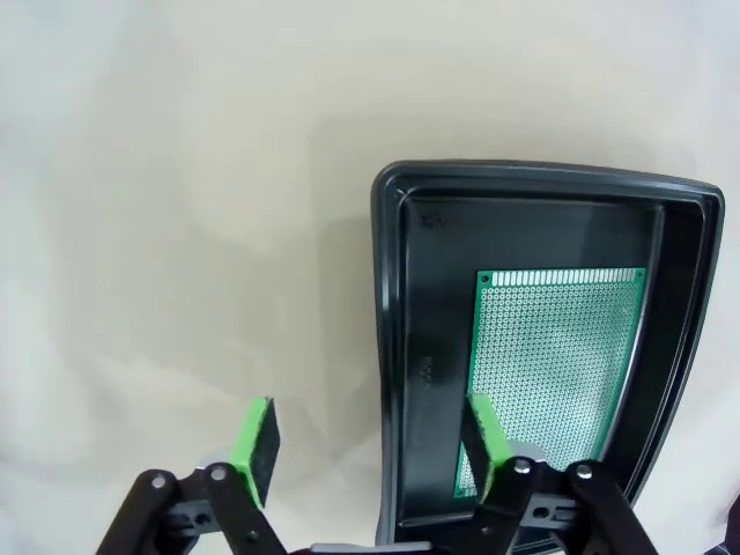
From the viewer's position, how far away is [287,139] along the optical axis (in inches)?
5.31

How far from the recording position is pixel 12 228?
0.14 metres

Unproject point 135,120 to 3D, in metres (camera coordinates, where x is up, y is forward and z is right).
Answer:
(0.060, 0.129, -0.086)

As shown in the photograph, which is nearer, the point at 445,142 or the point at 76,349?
the point at 445,142

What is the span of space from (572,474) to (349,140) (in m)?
0.12

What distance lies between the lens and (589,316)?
0.527 ft

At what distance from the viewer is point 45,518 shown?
204 mm

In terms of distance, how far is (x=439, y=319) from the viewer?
0.16 meters

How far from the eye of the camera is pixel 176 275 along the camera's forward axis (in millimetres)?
149

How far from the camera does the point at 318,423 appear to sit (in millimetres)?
174

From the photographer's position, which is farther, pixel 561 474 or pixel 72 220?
pixel 72 220

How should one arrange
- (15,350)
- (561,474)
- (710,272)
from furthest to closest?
(15,350)
(710,272)
(561,474)

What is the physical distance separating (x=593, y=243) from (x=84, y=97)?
210 millimetres

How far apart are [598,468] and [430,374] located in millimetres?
82

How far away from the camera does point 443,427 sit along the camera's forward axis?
17.4 cm

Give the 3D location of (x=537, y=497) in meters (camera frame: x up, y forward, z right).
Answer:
(-0.054, 0.090, 0.042)

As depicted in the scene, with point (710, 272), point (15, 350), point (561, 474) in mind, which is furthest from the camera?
point (15, 350)

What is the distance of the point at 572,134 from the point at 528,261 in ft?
0.17

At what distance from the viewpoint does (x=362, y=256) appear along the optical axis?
0.493 ft

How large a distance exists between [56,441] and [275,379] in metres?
0.15

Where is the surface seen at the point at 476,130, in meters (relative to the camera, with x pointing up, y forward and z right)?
(0.053, 0.136, 0.037)

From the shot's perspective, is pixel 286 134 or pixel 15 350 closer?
pixel 286 134
